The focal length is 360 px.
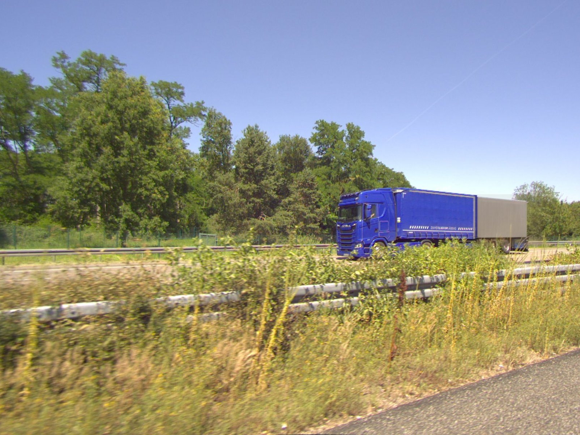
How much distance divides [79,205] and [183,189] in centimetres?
2574

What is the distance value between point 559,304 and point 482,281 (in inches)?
59.2

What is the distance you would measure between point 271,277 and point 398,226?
58.7 feet

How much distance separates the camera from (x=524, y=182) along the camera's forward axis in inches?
2823

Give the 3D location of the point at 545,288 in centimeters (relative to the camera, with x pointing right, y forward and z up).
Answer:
(416, 552, -111)

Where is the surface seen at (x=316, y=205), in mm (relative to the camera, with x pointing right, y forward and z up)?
(5031, 66338, 2133)

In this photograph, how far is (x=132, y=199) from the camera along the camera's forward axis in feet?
98.7

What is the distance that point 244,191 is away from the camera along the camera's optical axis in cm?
4256

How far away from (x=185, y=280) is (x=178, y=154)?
168 feet

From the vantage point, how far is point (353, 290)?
440 centimetres

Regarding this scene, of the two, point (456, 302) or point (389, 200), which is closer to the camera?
point (456, 302)

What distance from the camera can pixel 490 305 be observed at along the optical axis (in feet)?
15.9

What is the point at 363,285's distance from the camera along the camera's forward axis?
440 centimetres

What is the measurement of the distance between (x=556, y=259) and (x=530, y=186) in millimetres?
82022

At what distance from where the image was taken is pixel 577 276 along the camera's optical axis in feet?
21.7

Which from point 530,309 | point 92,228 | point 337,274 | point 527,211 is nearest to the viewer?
point 337,274

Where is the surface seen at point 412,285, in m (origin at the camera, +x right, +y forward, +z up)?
(1.72, 4.89, -0.92)

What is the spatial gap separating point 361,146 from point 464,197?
51.5m

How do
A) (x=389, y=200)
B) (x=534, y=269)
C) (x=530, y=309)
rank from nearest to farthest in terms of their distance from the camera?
(x=530, y=309)
(x=534, y=269)
(x=389, y=200)

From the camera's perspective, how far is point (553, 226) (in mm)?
53112

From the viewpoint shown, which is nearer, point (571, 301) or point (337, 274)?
point (337, 274)

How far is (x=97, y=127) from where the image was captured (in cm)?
2811

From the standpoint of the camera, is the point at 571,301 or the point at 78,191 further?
the point at 78,191
